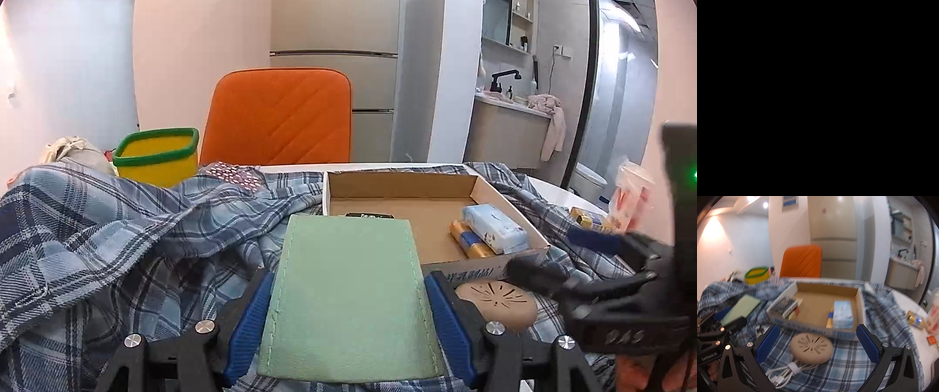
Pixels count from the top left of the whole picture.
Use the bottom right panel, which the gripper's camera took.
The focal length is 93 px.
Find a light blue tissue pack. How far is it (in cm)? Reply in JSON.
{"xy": [843, 315], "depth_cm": 18.9}
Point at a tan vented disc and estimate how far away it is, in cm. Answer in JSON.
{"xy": [811, 348], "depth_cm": 14.8}
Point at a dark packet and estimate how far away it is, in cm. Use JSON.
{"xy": [787, 304], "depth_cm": 22.8}
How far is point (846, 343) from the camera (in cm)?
17.8
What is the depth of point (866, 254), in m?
1.186
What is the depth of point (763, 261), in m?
2.644
